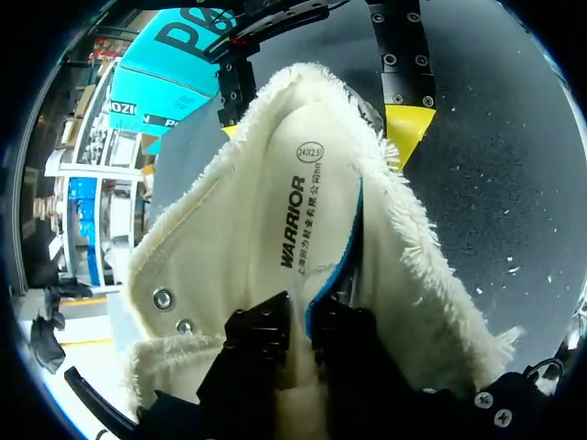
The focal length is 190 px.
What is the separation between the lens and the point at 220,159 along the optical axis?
87 mm

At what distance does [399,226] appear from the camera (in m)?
0.061

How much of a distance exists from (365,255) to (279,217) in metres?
0.048

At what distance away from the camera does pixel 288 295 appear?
98mm

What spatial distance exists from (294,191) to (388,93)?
0.065m

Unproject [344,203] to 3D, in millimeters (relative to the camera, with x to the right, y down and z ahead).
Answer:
(21, -10, 90)

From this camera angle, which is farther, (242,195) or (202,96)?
(202,96)

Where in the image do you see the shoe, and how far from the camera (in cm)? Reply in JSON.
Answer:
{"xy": [404, 248], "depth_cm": 5.9}

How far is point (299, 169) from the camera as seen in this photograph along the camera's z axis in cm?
9.8

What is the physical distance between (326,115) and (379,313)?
10.0 centimetres

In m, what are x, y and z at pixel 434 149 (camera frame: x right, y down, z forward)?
(0.072, -0.040, 0.079)

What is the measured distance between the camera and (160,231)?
6.1 cm

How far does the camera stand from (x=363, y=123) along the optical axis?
0.249 ft

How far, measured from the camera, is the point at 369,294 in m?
0.079

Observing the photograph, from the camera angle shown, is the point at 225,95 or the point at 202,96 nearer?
the point at 225,95

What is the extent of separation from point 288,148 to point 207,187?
4.7cm

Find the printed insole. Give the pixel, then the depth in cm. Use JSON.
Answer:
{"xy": [303, 211], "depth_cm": 9.8}

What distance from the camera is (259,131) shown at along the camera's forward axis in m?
0.094
